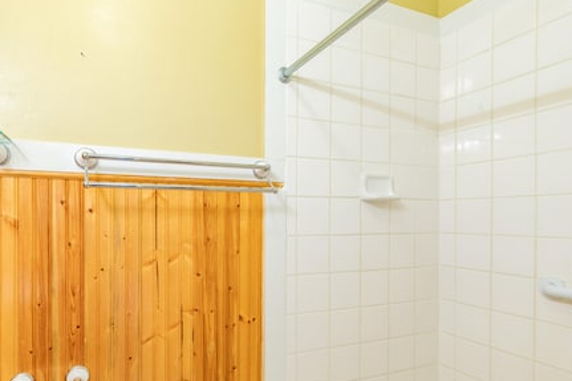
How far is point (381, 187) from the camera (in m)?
1.333
